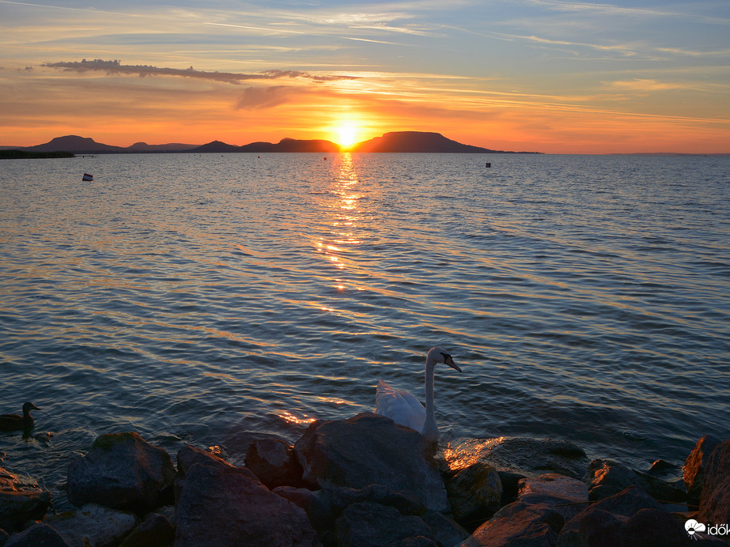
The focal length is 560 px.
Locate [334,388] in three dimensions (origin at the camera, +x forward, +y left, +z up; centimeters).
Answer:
(1141, 63, -235)

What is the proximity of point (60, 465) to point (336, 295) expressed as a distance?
35.7 feet

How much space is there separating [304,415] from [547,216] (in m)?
33.6

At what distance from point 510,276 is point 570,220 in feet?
61.9

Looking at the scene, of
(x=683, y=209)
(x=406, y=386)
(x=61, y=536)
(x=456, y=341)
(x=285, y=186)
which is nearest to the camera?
(x=61, y=536)

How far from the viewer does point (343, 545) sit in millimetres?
6015

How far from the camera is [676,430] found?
32.3ft

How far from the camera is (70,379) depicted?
11.6m

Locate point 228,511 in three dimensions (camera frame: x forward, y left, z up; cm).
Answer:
(582, 143, -249)

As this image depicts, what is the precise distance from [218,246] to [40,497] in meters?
20.8

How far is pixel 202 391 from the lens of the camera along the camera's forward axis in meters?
11.1

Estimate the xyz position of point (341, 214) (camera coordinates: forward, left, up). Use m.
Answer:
(42.31, 1.81, 4.45)

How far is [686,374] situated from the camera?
12029mm

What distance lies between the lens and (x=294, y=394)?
1110cm

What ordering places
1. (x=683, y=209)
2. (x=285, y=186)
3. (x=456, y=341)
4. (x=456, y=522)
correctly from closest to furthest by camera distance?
(x=456, y=522) < (x=456, y=341) < (x=683, y=209) < (x=285, y=186)

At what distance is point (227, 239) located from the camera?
2950 centimetres

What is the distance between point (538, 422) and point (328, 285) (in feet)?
35.3

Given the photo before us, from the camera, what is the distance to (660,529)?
5.36m

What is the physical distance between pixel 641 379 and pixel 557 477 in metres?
5.32

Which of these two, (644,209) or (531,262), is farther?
(644,209)

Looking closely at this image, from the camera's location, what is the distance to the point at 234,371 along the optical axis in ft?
40.0

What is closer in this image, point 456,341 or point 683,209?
point 456,341

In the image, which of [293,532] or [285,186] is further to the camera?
[285,186]
